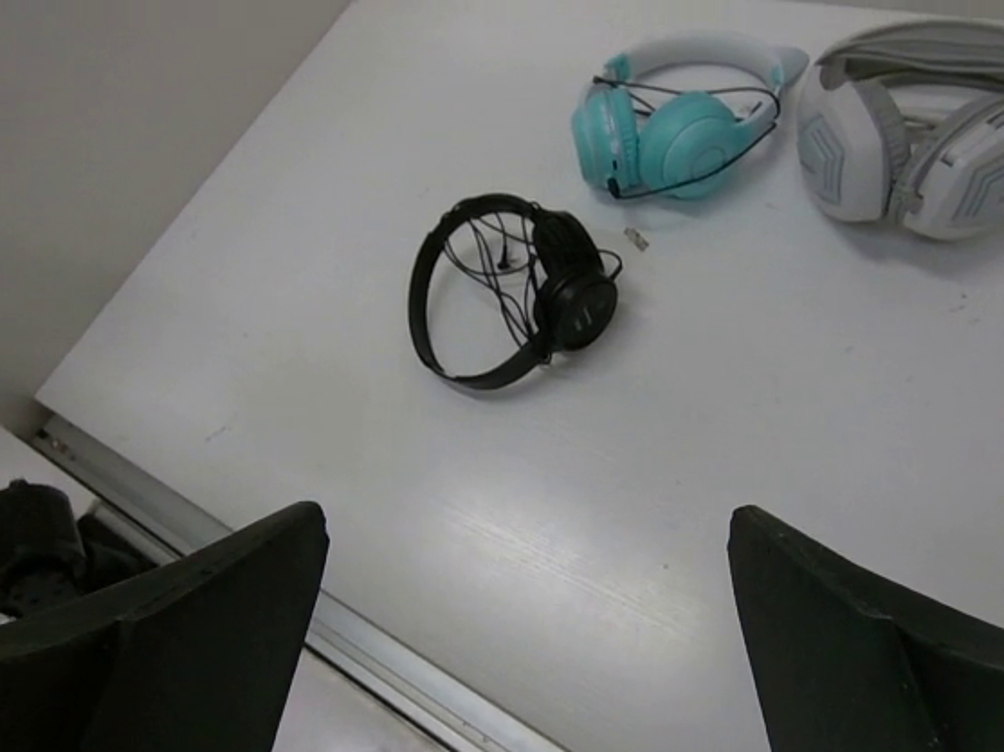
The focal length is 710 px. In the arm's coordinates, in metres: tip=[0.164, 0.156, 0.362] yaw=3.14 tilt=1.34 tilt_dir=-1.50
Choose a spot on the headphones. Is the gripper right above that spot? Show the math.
Headphones: pixel (950, 175)
Where the gripper would land: (709, 693)
Gap right in the picture ≈ 0.194 m
Gap up in the picture ≈ 0.302 m
Picture right, in the arm's axes = (cos(yaw), sin(yaw)) = (cos(3.14), sin(3.14)) = (-1.000, 0.002)
Picture up, in the arm's axes = (-sin(yaw), cos(yaw)) = (-0.002, -1.000)
Move = gap right × picture right + gap up × picture up = 0.194 × (-1.000, 0.002) + 0.302 × (-0.002, -1.000) = (-0.195, -0.302) m
New position = tip + move = (0.164, 0.156) + (-0.195, -0.302) = (-0.031, -0.146) m
Length of the move = √((-0.195)² + (-0.302)²) = 0.359 m
Lined up (within 0.02 m)? 0.359 ≥ 0.02, so no
